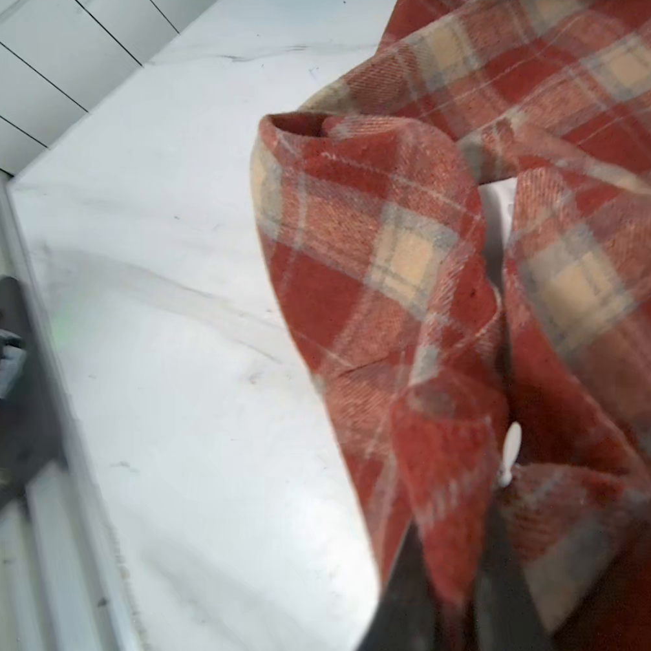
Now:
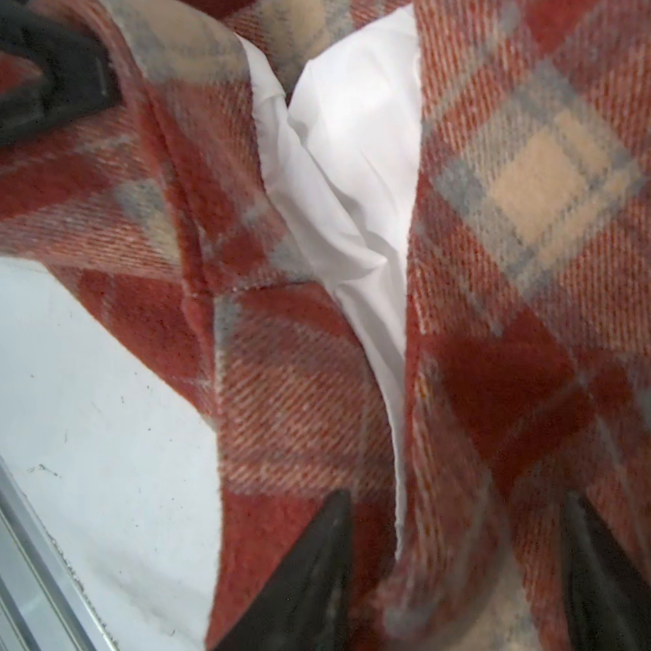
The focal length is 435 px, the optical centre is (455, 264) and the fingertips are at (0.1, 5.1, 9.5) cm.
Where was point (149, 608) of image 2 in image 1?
[188, 596]
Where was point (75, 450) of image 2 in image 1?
[159, 450]
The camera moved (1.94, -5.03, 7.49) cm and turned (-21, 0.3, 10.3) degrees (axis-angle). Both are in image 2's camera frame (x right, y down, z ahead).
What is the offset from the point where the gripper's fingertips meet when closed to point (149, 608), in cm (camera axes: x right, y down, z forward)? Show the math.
Match in image 1: (188, 596)
Lens distortion: small
Corrected for the turn = (188, 596) rotated by (21, -0.3, -10.3) degrees = (274, 425)
Disparity in y = 425 − 608 = -183 px
Pixels from centre = 425 − 264 = 161 px
Depth = (focal length × move down − pixels from centre × move ahead) ÷ disparity = (435 × (-5.03) − 161 × 7.49) ÷ (-183) = (-2188.05 − 1205.89) ÷ (-183) = -3393.94 ÷ (-183) = 18.5 cm
Right of the camera ≈ -13.0 cm
Down from the camera ≈ 13.7 cm
Offset = (right, down, depth) − fingertips = (-13.0, 13.7, 18.5) − (0.1, 5.1, 9.5) = (-13.1, 8.6, 9.0) cm
Between the fingers? no
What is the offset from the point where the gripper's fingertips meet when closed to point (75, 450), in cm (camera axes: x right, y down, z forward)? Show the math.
Match in image 1: (159, 450)
Lens distortion: small
Corrected for the turn = (159, 450) rotated by (21, -0.3, -10.3) degrees = (206, 325)
Disparity in x = 206 − 75 = 131 px
Pixels from centre = 206 − 455 = -249 px
Depth = (focal length × move right − pixels from centre × move ahead) ÷ disparity = (435 × 1.94 − (-249) × 7.49) ÷ 131 = (843.9 − (-1865.01)) ÷ 131 = 2708.91 ÷ 131 = 20.7 cm
Right of the camera ≈ -18.2 cm
Down from the camera ≈ 8.3 cm
Offset = (right, down, depth) − fingertips = (-18.2, 8.3, 20.7) − (0.1, 5.1, 9.5) = (-18.3, 3.2, 11.2) cm
Between the fingers? no
